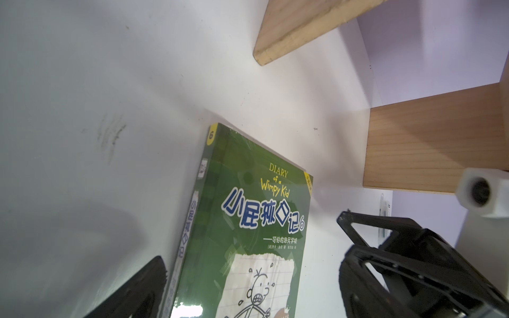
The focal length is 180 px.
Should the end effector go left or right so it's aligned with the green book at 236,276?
left

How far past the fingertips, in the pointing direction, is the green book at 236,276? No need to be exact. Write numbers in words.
two centimetres

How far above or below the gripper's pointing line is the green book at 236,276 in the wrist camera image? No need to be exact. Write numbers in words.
down four centimetres

